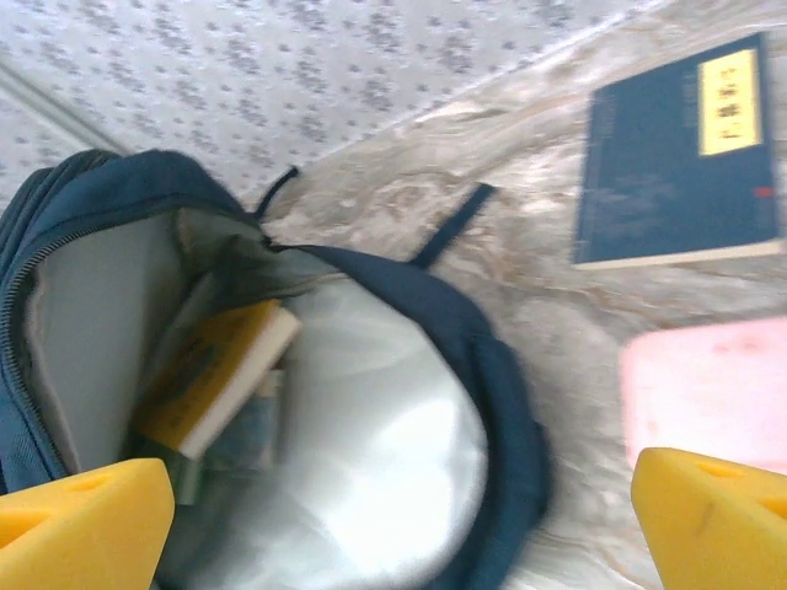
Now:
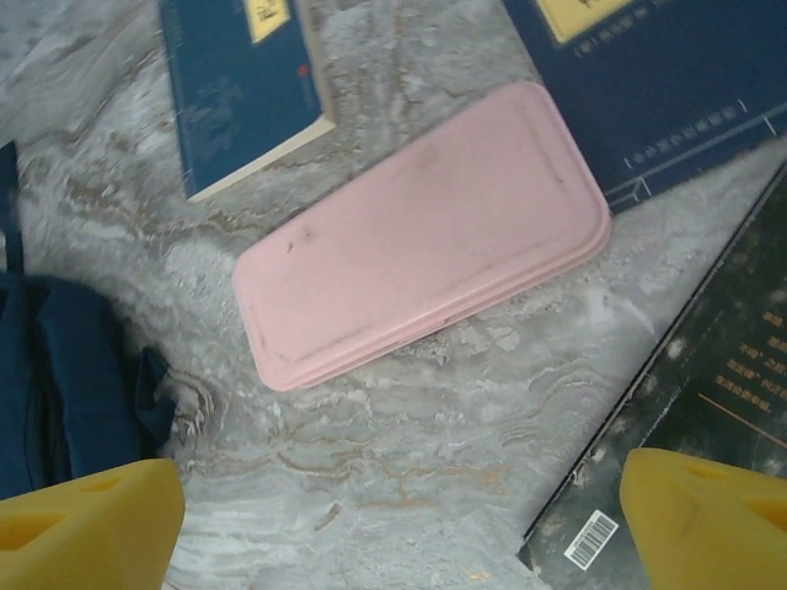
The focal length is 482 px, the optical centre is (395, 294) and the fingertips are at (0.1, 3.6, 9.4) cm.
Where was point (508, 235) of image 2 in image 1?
out of view
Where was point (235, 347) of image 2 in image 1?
[577, 416]
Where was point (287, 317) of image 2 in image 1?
[694, 415]
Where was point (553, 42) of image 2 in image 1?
out of view
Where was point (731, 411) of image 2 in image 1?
out of view
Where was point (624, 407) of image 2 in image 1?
out of view
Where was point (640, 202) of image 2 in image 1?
out of view
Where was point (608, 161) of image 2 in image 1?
out of view
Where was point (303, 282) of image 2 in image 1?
[730, 388]
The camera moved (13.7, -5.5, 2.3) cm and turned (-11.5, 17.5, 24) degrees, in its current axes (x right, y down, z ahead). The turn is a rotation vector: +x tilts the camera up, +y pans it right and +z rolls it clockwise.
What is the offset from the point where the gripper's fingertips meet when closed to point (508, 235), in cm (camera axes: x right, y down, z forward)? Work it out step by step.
In image 1: out of view, so can't triangulate
Estimated depth ~ 21.4 cm
Right of the camera = (x - centre x) * depth / focal length = (508 - 395) * 21.4 / 482 = 5.0 cm
Down from the camera = (y - centre y) * depth / focal length = (235 - 294) * 21.4 / 482 = -2.6 cm
Offset = (right, down, depth) - fingertips = (5.0, -2.6, 21.4) - (0.1, 3.6, 9.4) = (4.9, -6.2, 12.0) cm
Between the fingers? no
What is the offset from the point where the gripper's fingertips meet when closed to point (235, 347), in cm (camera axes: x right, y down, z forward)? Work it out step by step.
In image 1: (577, 416)
Lens distortion: small
Corrected for the turn = (577, 416) rotated by (11.5, -17.5, -24) degrees = (435, 266)
Parallax in x = 435 - 235 = 200 px
Pixels from centre = 435 - 395 = 40 px
Depth = (focal length * move right - pixels from centre * move ahead) / parallax = (482 * 13.7 - 40 * 2.3) / 200 = (6603.4 - 92) / 200 = 6511.4 / 200 = 32.6 cm
Right of the camera = (x - centre x) * depth / focal length = (235 - 395) * 32.6 / 482 = -10.8 cm
Down from the camera = (y - centre y) * depth / focal length = (347 - 294) * 32.6 / 482 = 3.6 cm
Offset = (right, down, depth) - fingertips = (-10.8, 3.6, 32.6) - (0.1, 3.6, 9.4) = (-10.9, 0.0, 23.2) cm
Between the fingers? no
